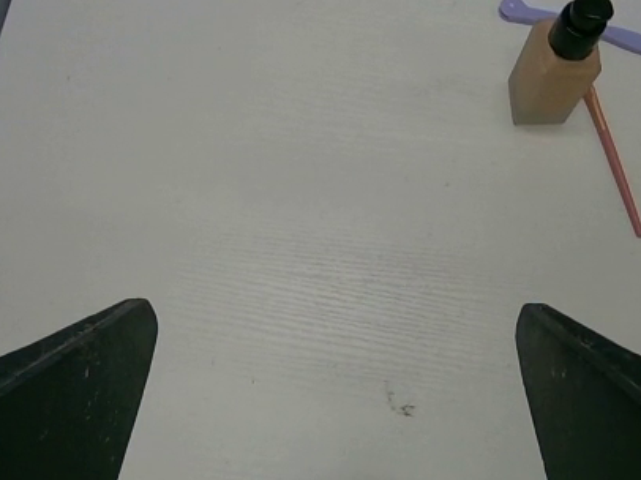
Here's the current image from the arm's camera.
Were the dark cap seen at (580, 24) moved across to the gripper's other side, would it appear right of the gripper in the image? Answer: No.
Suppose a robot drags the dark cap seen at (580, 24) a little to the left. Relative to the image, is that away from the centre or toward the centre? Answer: Toward the centre.
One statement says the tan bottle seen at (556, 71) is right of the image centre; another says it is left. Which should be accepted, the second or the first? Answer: The first.
